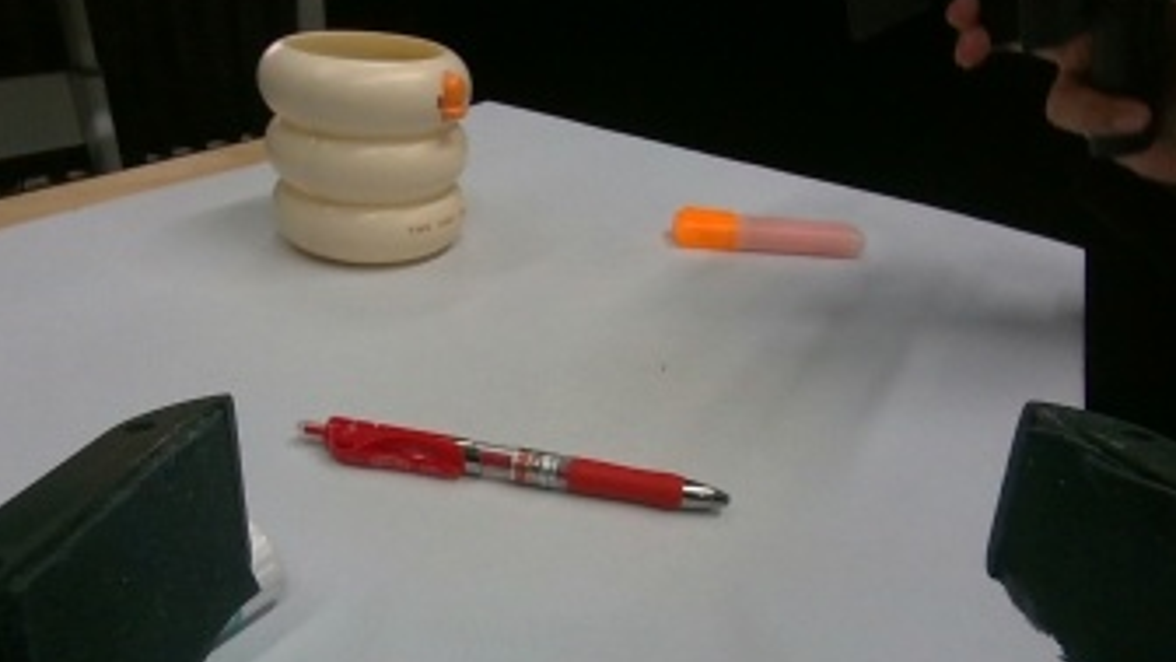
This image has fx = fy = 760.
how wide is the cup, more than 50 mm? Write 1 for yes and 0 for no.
1
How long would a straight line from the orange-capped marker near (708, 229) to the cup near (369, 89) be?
212 mm
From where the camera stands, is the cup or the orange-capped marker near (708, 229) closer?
The cup
